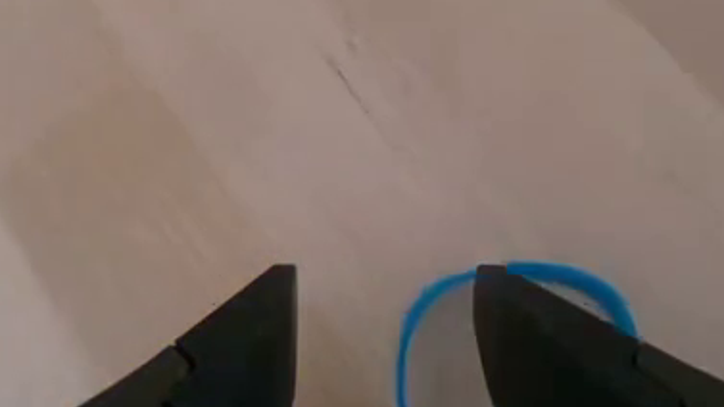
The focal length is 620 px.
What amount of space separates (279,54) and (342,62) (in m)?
0.01

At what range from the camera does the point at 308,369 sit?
0.13 meters

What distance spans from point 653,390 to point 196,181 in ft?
0.35

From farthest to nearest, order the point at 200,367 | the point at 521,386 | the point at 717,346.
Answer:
the point at 717,346
the point at 521,386
the point at 200,367

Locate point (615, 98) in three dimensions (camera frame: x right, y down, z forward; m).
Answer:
(0.055, -0.023, 0.137)

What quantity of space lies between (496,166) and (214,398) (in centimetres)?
9.1

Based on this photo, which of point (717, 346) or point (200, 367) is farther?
point (717, 346)

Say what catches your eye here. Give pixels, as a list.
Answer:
- blue rubber band [438,348]

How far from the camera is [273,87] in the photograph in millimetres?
146

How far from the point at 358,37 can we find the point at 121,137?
0.06 metres

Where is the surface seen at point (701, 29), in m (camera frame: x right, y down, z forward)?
(0.074, -0.038, 0.138)

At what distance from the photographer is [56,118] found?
0.491 ft

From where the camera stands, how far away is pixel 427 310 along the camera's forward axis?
0.13 meters

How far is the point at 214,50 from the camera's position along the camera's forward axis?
5.86 inches

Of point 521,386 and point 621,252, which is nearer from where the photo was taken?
point 521,386

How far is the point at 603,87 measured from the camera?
5.43 inches

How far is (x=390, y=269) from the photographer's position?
13.5cm

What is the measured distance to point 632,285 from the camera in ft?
0.43
